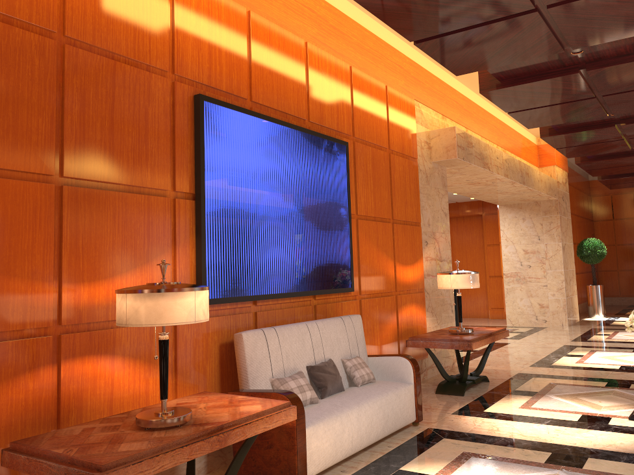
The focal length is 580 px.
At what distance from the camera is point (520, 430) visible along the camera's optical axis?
4.69 metres

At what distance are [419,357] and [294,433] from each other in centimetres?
351

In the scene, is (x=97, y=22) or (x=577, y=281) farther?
(x=577, y=281)

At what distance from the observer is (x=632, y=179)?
1361 centimetres

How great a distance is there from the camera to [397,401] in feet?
15.1

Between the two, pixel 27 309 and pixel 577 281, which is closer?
pixel 27 309

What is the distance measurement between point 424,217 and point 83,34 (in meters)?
4.91

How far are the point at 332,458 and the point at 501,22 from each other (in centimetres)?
354

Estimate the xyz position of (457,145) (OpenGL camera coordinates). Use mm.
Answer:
(1833, 1198, -7438)

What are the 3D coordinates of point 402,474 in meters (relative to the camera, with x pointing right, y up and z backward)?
(0.55, -1.53, -3.79)

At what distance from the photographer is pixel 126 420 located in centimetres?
299

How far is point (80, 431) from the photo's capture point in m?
2.80

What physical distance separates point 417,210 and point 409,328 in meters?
1.43

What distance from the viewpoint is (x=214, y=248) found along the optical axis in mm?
3988

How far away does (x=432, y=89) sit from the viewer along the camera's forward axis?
777 centimetres

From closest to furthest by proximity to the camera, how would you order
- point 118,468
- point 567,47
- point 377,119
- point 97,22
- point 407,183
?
point 118,468 < point 97,22 < point 567,47 < point 377,119 < point 407,183

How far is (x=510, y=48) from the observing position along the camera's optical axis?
5.12m

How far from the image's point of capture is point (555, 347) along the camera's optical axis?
9280mm

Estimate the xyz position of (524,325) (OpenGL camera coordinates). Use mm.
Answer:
(4605, -1949, -12826)

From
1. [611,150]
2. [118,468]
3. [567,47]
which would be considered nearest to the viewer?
[118,468]

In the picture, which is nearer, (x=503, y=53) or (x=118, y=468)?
(x=118, y=468)

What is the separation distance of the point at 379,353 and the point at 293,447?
2577 millimetres

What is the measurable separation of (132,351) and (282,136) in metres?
2.13
